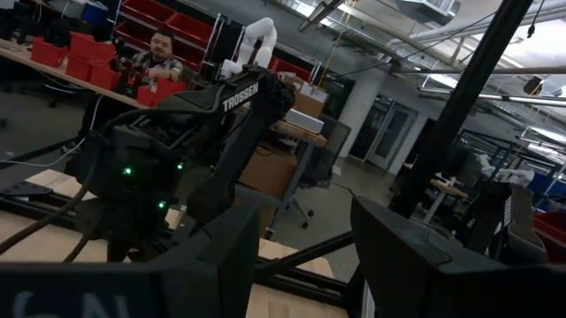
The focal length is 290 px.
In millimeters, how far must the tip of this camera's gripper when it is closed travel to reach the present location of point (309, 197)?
3852

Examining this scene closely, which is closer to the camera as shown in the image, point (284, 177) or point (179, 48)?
point (284, 177)

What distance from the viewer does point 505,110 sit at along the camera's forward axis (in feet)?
15.882

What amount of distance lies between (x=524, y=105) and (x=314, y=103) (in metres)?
4.281

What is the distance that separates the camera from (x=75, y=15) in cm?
351.6

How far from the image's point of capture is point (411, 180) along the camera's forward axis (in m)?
0.574

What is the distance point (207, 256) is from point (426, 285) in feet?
0.157

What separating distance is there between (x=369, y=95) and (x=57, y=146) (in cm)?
475.9

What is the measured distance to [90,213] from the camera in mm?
332

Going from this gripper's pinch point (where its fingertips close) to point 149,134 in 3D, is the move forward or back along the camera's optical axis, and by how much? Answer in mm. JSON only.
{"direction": "forward", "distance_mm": 251}

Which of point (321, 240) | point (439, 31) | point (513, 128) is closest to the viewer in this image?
point (321, 240)

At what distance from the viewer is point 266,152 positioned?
7.214 feet

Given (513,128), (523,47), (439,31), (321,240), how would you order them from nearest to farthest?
(321,240), (523,47), (439,31), (513,128)

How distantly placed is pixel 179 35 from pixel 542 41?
14.653 feet

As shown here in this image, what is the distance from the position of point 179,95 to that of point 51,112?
3702 millimetres

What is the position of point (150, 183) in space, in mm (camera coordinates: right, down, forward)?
(-167, 27, 355)

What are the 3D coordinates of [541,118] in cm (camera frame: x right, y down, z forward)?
(418.4, -70.1, 461.7)

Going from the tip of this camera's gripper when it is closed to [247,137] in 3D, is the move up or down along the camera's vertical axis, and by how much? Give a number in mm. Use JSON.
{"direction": "up", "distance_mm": 68}

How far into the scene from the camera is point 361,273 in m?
0.641

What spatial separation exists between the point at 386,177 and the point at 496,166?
1.759 metres

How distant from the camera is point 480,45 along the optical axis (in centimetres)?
52.6

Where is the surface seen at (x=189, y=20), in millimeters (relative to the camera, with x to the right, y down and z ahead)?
(-1245, -1843, 3712)

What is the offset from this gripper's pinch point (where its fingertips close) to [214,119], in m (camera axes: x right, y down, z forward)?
(-0.110, -0.079, 0.296)

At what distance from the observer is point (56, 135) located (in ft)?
8.848

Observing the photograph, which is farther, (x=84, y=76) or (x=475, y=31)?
(x=475, y=31)

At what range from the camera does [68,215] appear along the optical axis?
0.546 metres

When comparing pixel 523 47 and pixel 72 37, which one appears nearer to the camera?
pixel 72 37
